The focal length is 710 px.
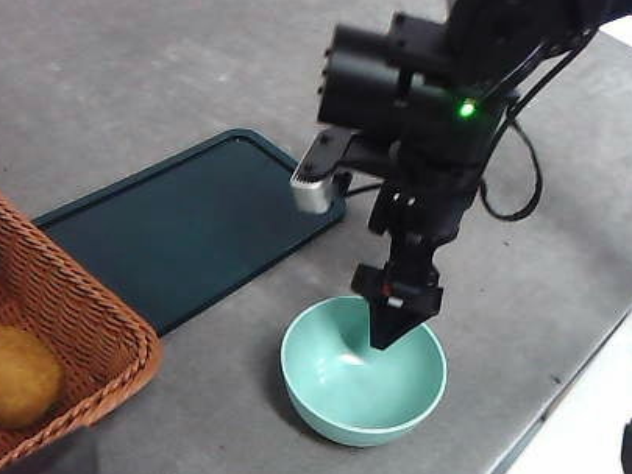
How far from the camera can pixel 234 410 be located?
0.52m

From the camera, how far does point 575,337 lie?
0.61 meters

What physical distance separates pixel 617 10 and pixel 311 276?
1.138ft

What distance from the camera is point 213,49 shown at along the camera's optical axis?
872 mm

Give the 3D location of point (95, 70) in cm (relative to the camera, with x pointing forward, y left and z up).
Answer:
(80.7, 24.0, 18.1)

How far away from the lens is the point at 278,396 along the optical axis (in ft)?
1.76

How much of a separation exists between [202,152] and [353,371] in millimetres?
293

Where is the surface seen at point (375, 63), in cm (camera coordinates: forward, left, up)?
(39.1, -3.3, 9.5)

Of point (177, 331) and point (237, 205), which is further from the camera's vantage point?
point (237, 205)

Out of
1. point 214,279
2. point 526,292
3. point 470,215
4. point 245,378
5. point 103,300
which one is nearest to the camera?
point 103,300

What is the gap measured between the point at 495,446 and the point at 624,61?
702 millimetres

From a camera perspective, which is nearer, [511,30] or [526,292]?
[511,30]

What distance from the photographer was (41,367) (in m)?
0.47

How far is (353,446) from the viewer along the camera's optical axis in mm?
512

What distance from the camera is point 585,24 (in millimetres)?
359

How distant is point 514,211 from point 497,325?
0.542 feet

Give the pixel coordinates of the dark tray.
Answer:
(188,223)

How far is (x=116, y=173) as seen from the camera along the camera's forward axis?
0.69 meters
